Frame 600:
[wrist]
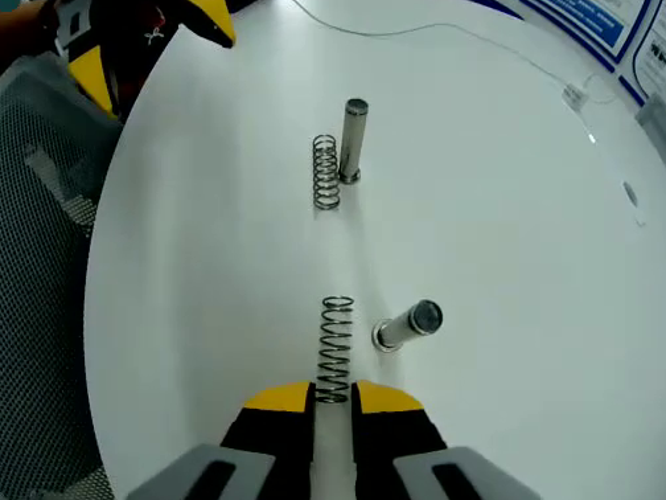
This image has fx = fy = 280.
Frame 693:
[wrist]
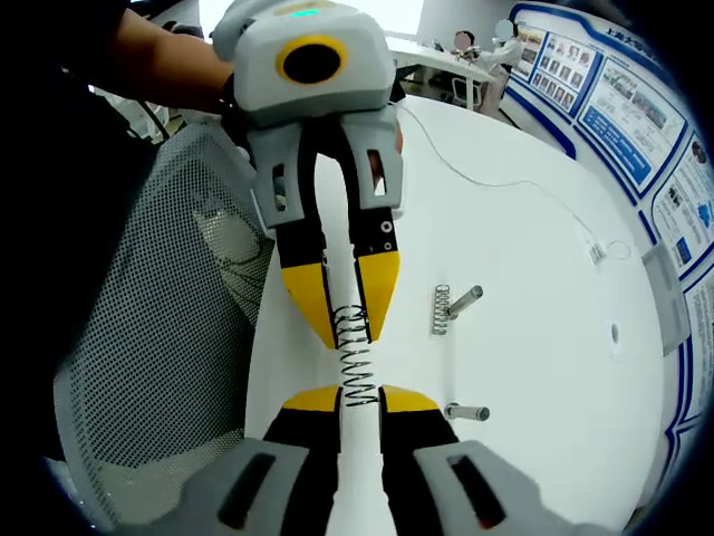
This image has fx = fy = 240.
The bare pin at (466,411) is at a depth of 15.5 cm.
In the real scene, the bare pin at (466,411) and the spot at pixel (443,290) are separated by 12.7 cm, point to point.
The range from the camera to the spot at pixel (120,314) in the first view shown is 13.3 cm.
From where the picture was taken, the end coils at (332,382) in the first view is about 12.6 cm away.
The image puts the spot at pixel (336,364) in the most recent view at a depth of 20.5 cm.
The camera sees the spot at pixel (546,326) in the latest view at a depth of 23.6 cm.
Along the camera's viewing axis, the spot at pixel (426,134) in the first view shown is 19.8 cm out.
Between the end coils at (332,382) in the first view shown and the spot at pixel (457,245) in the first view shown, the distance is 10.8 cm.
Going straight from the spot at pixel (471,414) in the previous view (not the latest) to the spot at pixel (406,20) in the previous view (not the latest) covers 49.5 cm.
